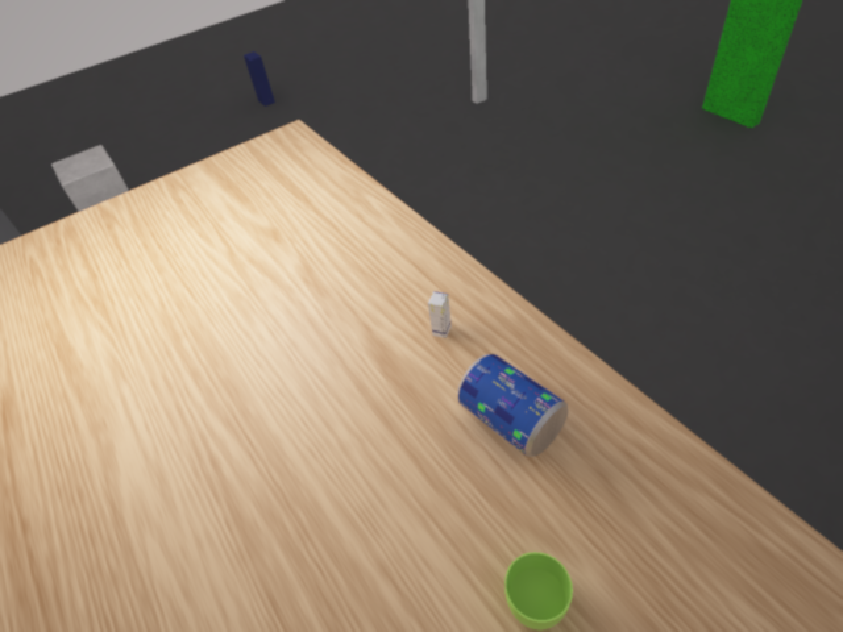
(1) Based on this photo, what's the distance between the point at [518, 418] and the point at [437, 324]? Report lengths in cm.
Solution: 20
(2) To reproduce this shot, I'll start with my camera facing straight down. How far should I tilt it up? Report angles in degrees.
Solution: 43
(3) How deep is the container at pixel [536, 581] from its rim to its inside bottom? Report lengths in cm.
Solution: 3
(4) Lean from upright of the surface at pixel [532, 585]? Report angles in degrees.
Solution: 90
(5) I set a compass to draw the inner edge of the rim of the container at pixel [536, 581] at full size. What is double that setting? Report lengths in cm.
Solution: 6
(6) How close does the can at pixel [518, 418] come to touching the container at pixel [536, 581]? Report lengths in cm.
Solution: 11
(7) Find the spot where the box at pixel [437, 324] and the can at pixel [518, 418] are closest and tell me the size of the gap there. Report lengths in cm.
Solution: 10
